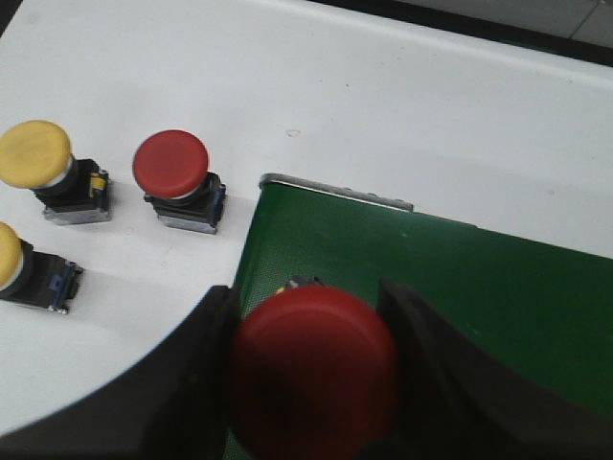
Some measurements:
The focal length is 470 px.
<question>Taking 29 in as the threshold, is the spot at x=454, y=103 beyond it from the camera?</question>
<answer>no</answer>
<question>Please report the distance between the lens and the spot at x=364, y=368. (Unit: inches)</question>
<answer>roughly 3.9 in</answer>
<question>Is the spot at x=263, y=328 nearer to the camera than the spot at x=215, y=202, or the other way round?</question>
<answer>the spot at x=263, y=328</answer>
